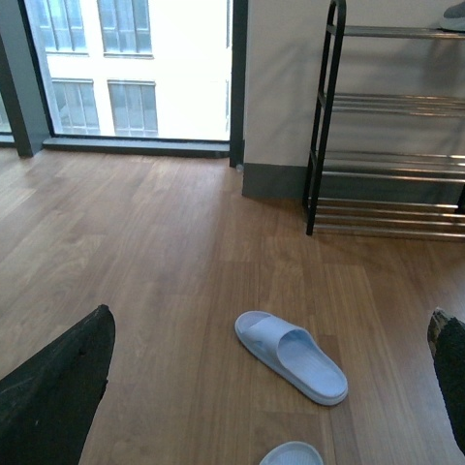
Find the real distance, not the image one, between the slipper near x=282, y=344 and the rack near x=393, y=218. Around 65.4 centimeters.
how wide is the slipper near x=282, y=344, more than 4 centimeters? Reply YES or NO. YES.
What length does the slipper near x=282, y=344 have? Around 23.4 centimeters.
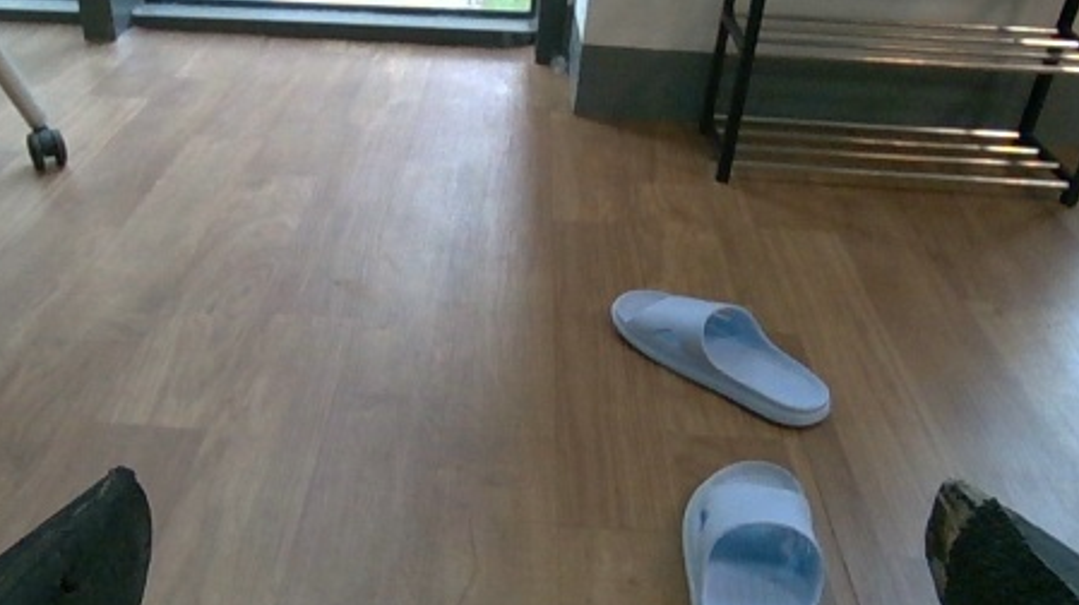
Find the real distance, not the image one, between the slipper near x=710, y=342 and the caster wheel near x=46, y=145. Around 93.7 centimeters.
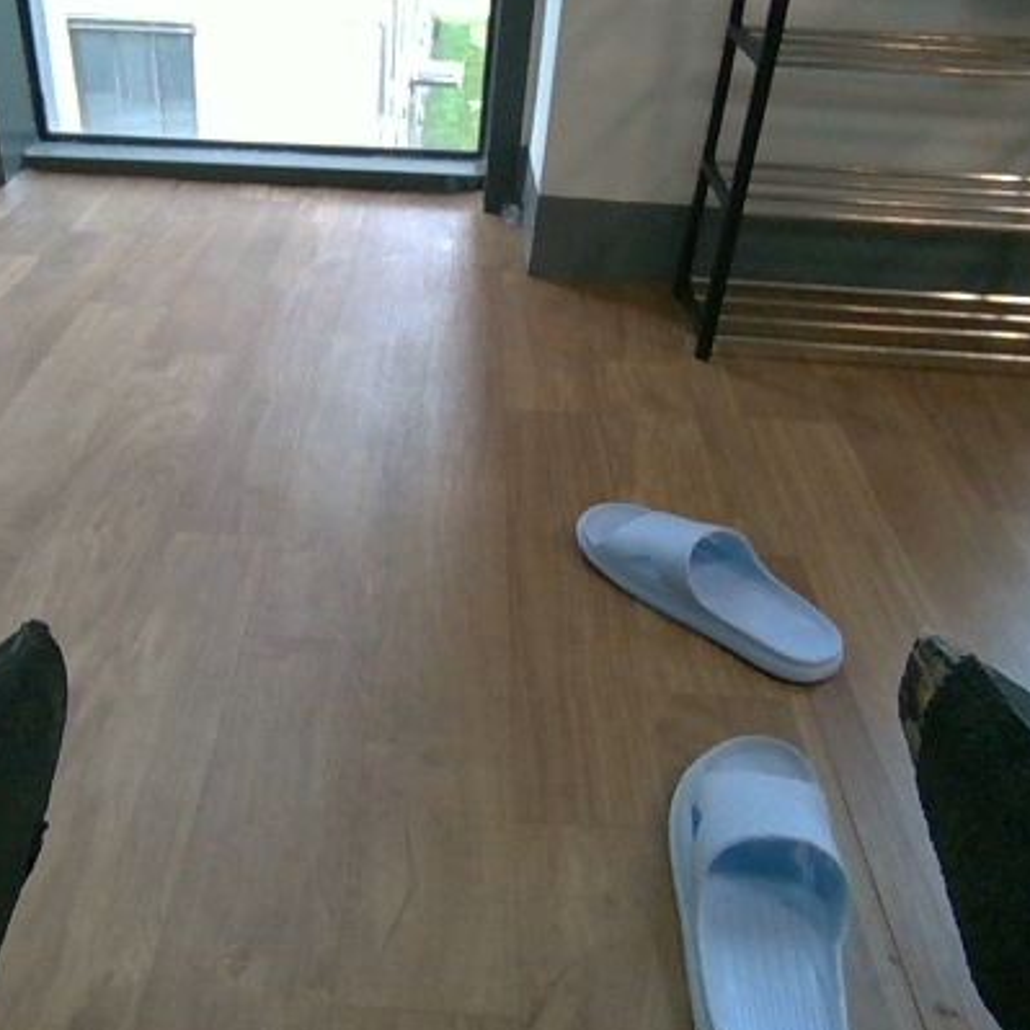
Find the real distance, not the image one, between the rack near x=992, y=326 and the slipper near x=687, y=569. Around 75.6 centimeters.
